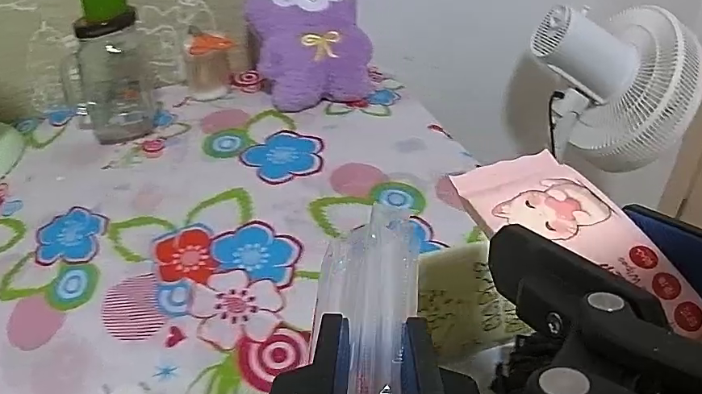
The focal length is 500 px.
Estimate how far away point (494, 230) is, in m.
0.13
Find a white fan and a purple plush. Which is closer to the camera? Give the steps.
White fan: at (634, 68), depth ≈ 66.4 cm
Purple plush: at (302, 7), depth ≈ 53.5 cm
Compare the depths: 53.5 < 66.4
Closer to the camera: purple plush
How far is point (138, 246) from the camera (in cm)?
37.6
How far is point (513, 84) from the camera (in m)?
0.86
